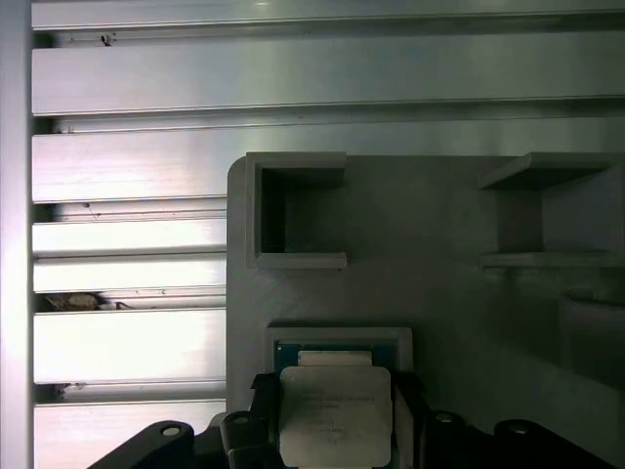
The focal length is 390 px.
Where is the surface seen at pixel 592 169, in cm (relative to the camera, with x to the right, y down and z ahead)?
(9.5, -2.4, 12.9)

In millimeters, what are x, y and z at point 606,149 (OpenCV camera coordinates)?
(132, -40, 171)

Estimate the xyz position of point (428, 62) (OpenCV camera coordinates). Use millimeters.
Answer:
(52, -80, 173)

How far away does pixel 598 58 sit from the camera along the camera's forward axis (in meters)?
0.173

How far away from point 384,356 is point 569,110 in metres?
0.139

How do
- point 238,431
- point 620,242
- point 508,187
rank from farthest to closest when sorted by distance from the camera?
point 508,187
point 620,242
point 238,431

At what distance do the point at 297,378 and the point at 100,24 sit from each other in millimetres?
178

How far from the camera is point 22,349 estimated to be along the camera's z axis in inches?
6.63

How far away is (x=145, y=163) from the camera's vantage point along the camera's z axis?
0.171 meters

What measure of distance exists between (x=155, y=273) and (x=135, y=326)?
0.025 meters

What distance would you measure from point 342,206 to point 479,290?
0.068 meters

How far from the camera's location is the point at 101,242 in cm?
17.1

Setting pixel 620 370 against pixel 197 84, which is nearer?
pixel 620 370

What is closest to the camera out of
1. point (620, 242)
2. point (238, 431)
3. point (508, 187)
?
point (238, 431)

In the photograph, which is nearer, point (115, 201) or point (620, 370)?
point (620, 370)

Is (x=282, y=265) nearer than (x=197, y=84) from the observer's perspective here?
Yes

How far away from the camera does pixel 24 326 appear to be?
16.9 centimetres

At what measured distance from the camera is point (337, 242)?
16.4cm

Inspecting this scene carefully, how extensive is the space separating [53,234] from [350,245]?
13.2 centimetres

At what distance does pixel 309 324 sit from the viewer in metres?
0.162

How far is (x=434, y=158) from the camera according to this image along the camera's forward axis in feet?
0.544

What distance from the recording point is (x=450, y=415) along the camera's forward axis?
11.1cm

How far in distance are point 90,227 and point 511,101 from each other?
197 mm
